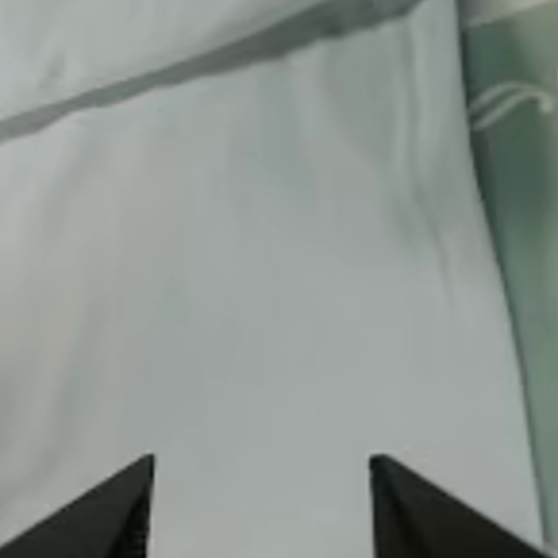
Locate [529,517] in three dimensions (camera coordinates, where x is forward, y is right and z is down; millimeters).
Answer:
(230, 65, 62)

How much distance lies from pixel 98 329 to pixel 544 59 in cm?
19.3

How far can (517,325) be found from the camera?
21.8 centimetres

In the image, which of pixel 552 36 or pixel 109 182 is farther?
pixel 109 182

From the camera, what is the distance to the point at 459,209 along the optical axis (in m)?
0.22

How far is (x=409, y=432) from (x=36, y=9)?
0.19 m

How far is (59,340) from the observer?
34.5 cm

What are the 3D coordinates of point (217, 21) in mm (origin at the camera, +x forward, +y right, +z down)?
(259, -18, -75)

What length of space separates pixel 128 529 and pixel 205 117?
0.471 ft

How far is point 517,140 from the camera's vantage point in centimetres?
20.6

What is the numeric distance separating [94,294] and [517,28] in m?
0.18

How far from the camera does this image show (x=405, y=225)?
23.1 cm

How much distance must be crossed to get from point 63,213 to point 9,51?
62 mm

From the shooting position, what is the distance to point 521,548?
14.4 cm

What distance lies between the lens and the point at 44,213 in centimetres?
33.4

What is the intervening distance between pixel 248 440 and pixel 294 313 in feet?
0.17

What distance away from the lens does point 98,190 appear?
1.021ft

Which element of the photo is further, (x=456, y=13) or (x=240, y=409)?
(x=240, y=409)

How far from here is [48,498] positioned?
0.38 meters

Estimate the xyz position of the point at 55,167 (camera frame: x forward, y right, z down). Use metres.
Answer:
(0.325, -0.082, -0.041)
